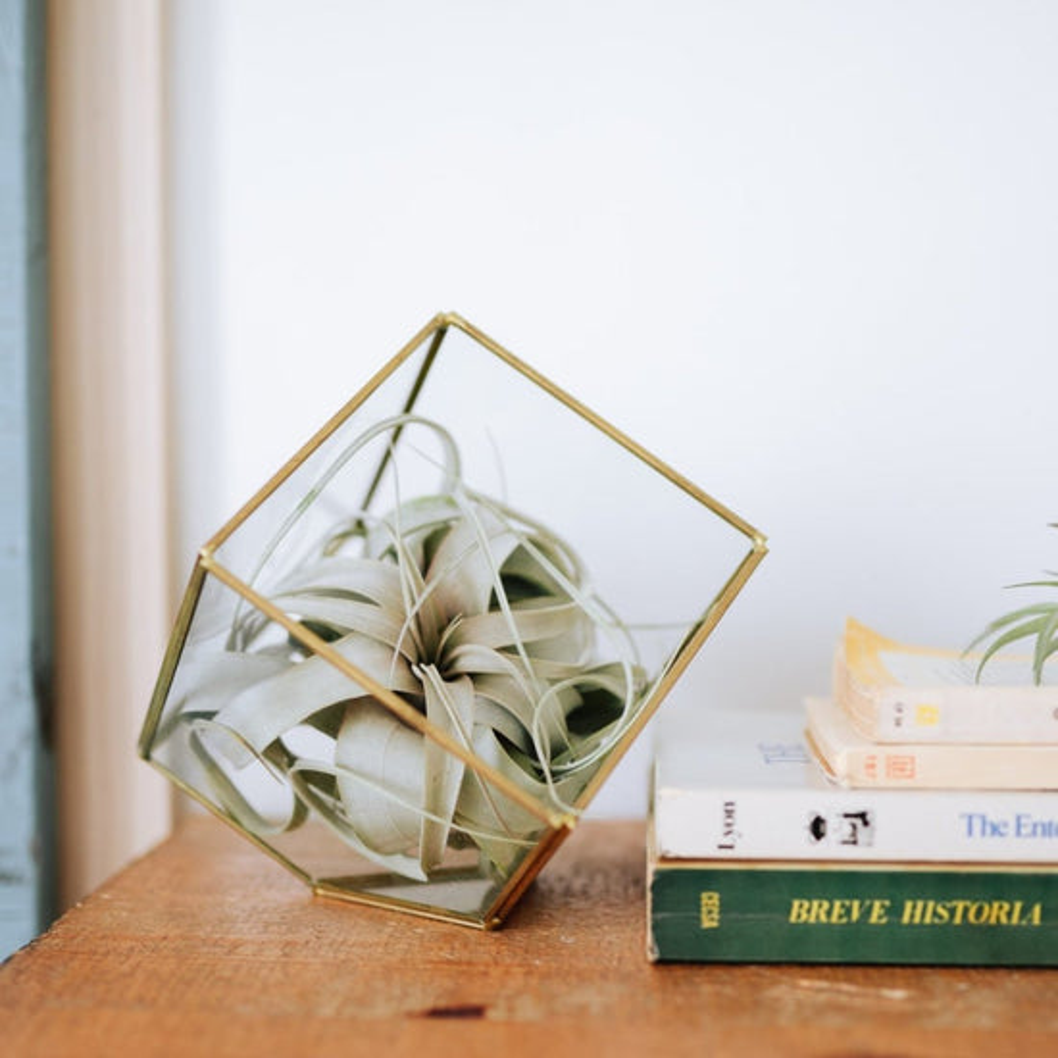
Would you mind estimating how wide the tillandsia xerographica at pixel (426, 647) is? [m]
0.118m
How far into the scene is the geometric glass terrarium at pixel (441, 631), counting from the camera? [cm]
47.3cm
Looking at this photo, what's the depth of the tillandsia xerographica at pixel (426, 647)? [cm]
46.8cm
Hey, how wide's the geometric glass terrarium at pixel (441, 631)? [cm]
14.2cm
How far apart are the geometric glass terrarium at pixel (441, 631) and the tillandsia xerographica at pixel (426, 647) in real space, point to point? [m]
0.008m
